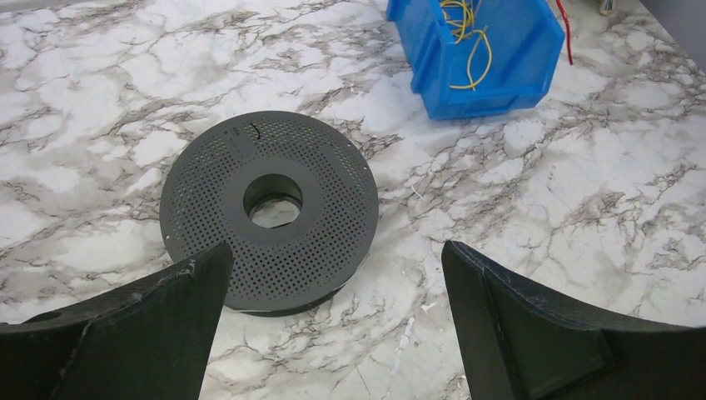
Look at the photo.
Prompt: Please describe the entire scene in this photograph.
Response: A dark grey, perforated spool with a round central hole lies flat on a marble-patterned surface. A blue plastic bin containing yellow wire stands near the top edge, with a piece of red wire beside it. Two dark gripper fingers extend into view from the lower corners.

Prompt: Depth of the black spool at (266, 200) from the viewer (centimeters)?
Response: 39.4

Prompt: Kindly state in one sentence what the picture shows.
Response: The picture shows a dark round spool and a blue bin holding wire on a marbled surface, with two black gripper fingers in the foreground.

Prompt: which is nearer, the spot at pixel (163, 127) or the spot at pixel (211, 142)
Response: spot at pixel (211, 142)

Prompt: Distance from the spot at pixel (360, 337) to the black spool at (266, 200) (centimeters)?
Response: 17.6

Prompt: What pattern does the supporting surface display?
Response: White marble with grey-brown veining

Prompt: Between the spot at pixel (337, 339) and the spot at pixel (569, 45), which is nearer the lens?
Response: spot at pixel (337, 339)

